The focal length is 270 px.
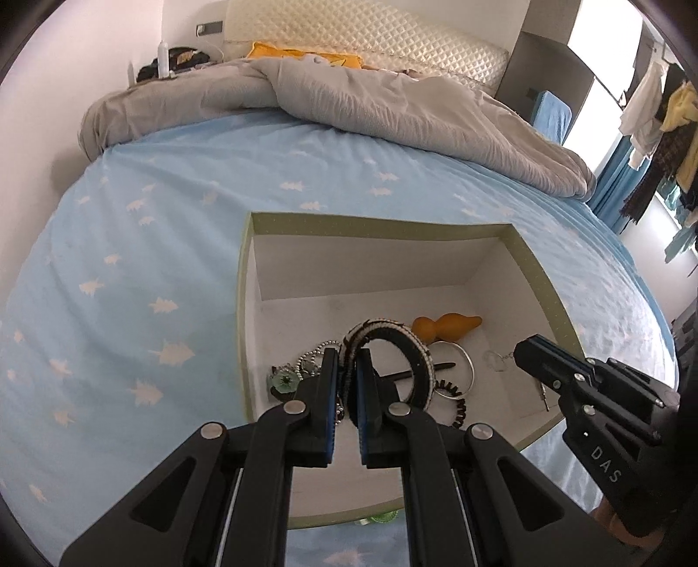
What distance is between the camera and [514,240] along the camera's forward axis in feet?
0.721

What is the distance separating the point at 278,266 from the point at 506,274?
0.711 ft

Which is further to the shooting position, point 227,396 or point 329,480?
point 227,396

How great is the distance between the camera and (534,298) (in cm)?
20.3

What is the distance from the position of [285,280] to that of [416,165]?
15.54 inches

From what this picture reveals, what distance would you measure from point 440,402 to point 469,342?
7.7 centimetres

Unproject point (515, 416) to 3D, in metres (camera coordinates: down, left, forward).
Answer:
(0.135, -0.177, 0.214)

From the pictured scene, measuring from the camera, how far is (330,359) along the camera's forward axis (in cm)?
10.7

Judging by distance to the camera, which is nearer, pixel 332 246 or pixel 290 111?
pixel 332 246

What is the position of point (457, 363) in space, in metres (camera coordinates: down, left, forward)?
(0.076, -0.113, 0.246)

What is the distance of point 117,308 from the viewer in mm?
207

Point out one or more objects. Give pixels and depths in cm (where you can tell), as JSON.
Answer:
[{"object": "open green box", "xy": [541, 279], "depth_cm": 19.5}, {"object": "black-and-white patterned bangle", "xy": [406, 345]}, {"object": "thin keychain", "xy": [497, 361], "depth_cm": 24.9}]

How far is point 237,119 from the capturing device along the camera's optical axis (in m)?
0.466

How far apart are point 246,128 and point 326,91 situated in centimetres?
18.4

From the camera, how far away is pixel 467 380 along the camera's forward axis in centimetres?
23.7

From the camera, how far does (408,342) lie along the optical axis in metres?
0.097

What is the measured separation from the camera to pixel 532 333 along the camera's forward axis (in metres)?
0.205
